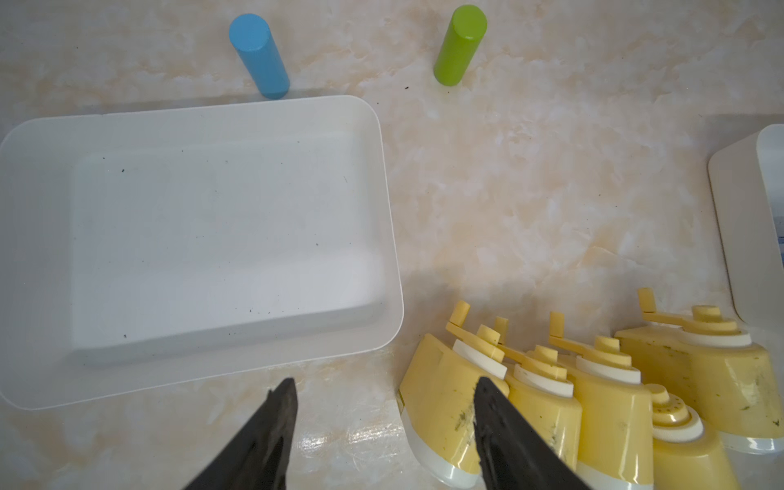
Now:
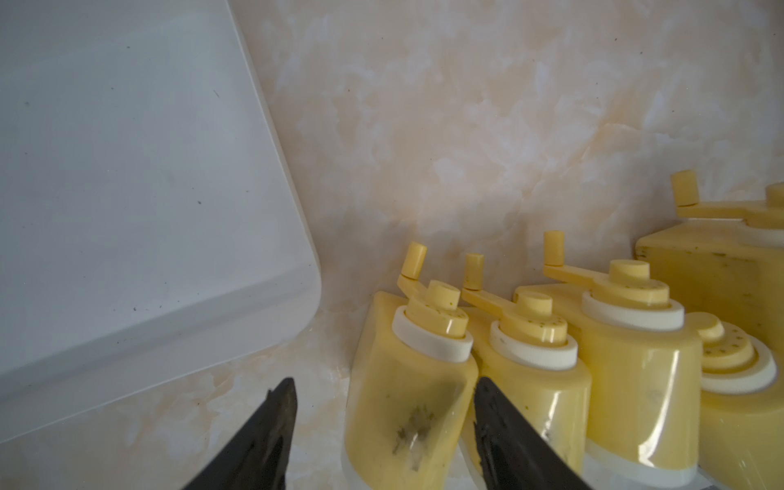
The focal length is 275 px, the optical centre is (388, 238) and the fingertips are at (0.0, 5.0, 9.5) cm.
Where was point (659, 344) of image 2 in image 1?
[624, 390]
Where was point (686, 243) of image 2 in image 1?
[647, 338]
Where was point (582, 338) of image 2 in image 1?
[576, 384]
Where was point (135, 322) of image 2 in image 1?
[246, 321]
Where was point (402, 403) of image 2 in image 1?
[464, 395]
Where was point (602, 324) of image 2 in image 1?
[589, 375]
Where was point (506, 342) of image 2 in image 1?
[527, 374]
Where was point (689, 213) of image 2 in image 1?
[649, 318]
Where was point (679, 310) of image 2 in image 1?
[637, 371]
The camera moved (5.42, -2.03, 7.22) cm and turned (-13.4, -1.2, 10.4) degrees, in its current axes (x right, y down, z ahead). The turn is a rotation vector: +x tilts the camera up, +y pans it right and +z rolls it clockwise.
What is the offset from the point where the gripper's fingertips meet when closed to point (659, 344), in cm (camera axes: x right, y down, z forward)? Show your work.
Same point in image 1: (624, 390)
Lens distortion: small, but non-square pixels can throw off triangulation
Depth ≈ 10.8 cm
Right of the camera ≈ 10.7 cm
Down from the camera ≈ 3.9 cm
Offset = (right, down, depth) − fingertips = (10.7, 3.9, 10.8) − (0.0, 5.0, 9.5) = (10.7, -1.1, 1.3) cm
Between the fingers? no
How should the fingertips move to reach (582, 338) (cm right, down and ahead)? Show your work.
Same point in image 1: (576, 384)
Lens distortion: small, but non-square pixels can throw off triangulation
Depth ≈ 12.4 cm
Right of the camera ≈ 8.8 cm
Down from the camera ≈ 4.2 cm
Offset = (right, down, depth) − fingertips = (8.8, 4.2, 12.4) − (0.0, 5.0, 9.5) = (8.8, -0.8, 2.9) cm
Between the fingers? no
